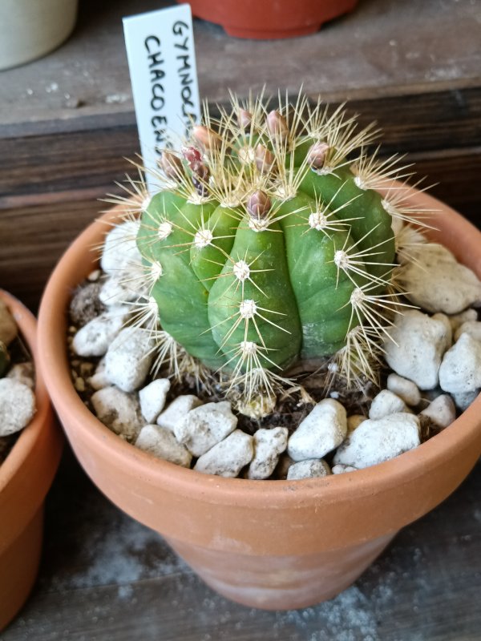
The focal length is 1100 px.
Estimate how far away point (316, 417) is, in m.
0.300
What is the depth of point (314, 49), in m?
0.391
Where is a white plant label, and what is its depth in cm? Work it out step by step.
Pixel: (162, 79)
Endpoints: (157, 190), (162, 9)
Span in the image = sqrt((162 - 157)**2 + (190 - 9)**2) = 181 px
Actual span ~ 5.4 cm
Depth = focal length * actual span / span in the image = 1100 * 5.4 / 181 = 32.8 cm
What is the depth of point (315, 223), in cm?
27.0
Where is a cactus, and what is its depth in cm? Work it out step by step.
Pixel: (272, 247)
Endpoints: (250, 413), (301, 96)
Span in the image = sqrt((301 - 250)**2 + (413 - 96)**2) = 321 px
Actual span ~ 8.3 cm
Depth = focal length * actual span / span in the image = 1100 * 8.3 / 321 = 28.4 cm
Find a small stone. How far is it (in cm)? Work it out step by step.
Pixel: (379, 441)
Endpoints: (333, 460), (418, 423)
Span in the image = sqrt((418 - 333)**2 + (460 - 423)**2) = 93 px
Actual span ~ 2.5 cm
Depth = focal length * actual span / span in the image = 1100 * 2.5 / 93 = 29.6 cm
